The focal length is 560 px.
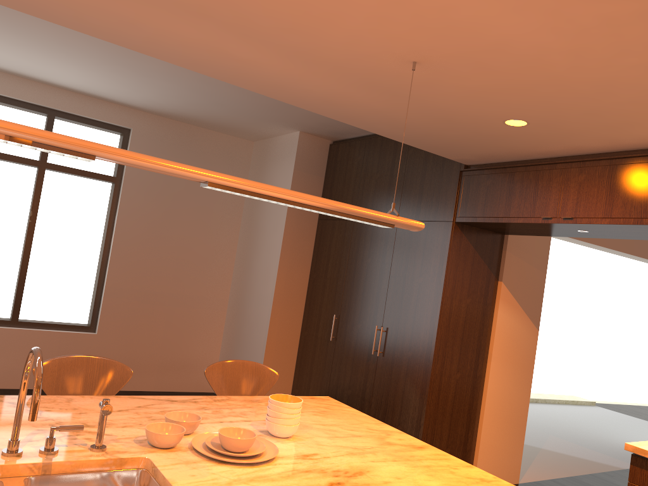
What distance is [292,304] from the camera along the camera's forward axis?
5.89 meters

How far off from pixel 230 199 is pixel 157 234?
3.08 feet

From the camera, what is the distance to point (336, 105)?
3.39m

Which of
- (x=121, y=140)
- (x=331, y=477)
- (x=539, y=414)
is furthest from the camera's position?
(x=539, y=414)

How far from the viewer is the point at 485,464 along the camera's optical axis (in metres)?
4.70

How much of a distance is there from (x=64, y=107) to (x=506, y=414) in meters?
5.11

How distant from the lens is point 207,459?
187 cm

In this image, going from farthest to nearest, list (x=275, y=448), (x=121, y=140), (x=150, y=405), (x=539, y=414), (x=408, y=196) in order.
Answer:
(x=539, y=414)
(x=121, y=140)
(x=408, y=196)
(x=150, y=405)
(x=275, y=448)

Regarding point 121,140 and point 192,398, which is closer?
point 192,398

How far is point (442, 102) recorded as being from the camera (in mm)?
3030

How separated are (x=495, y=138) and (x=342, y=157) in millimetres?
2433

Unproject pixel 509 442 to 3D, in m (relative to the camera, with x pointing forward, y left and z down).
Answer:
(4.87, -1.60, 1.73)

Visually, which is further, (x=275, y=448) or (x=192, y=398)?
(x=192, y=398)

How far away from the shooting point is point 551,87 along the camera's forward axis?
2.59 meters

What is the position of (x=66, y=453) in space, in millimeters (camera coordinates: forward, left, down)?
(1736, 798, 651)

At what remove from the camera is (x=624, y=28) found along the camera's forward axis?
6.44ft

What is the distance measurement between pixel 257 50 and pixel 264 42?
124mm

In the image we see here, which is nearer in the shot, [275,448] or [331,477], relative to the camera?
[331,477]

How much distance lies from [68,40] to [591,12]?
12.1ft

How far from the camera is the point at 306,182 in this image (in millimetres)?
5920

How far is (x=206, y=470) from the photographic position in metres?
1.77

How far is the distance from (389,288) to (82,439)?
11.0ft

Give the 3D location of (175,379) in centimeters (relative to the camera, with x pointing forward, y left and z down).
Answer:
(632, 167, 154)
